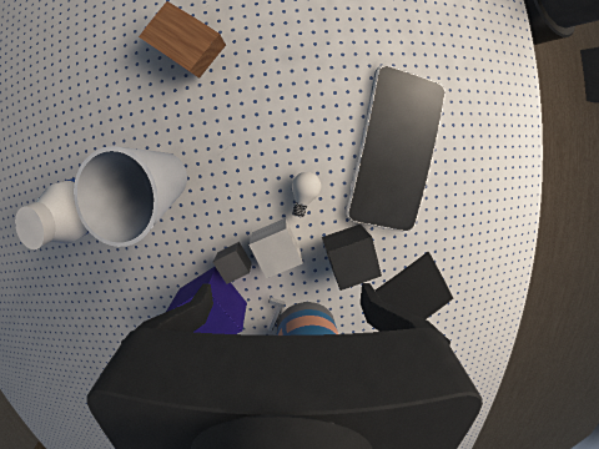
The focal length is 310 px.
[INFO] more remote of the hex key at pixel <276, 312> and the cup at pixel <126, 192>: the hex key
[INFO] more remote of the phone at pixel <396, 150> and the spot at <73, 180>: the phone at pixel <396, 150>
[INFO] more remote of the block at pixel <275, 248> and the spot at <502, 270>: the spot at <502, 270>
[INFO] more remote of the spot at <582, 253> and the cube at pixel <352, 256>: the spot at <582, 253>
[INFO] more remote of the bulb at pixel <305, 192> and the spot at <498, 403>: the spot at <498, 403>
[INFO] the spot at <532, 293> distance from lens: 141.6 cm
